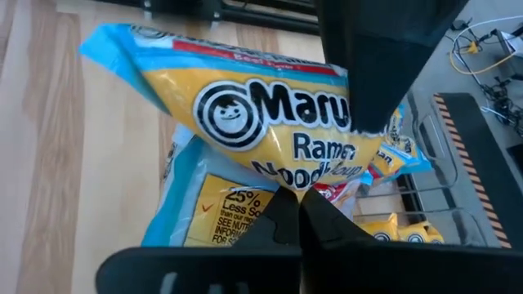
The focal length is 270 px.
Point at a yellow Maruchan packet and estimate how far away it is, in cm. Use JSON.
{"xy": [260, 101], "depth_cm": 8.9}
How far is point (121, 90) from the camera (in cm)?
36.1
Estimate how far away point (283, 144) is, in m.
0.09
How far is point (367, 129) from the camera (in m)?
0.10
